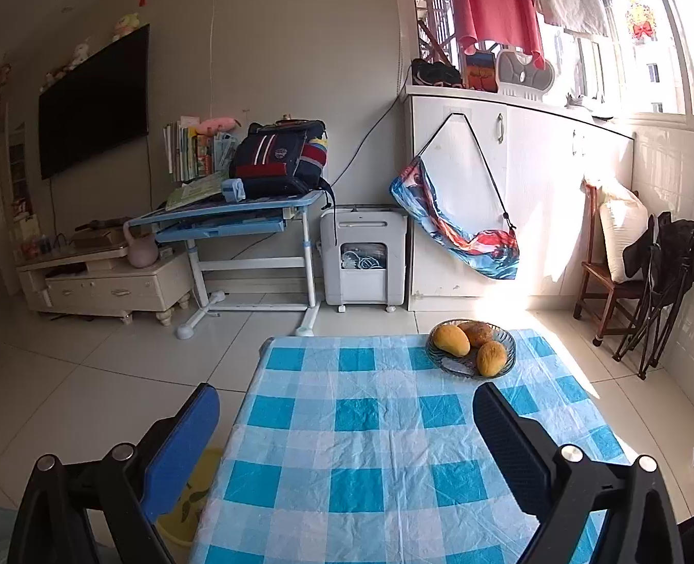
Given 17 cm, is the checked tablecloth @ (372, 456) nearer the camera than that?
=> No
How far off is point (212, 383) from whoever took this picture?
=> The distance from the camera to point (212, 383) is 104.8 cm.
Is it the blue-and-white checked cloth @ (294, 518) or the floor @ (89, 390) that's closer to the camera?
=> In the comparison between the blue-and-white checked cloth @ (294, 518) and the floor @ (89, 390), the closer to the camera is the blue-and-white checked cloth.
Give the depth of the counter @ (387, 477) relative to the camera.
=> Seen from the camera, the counter @ (387, 477) lies at a depth of 29.1 cm.
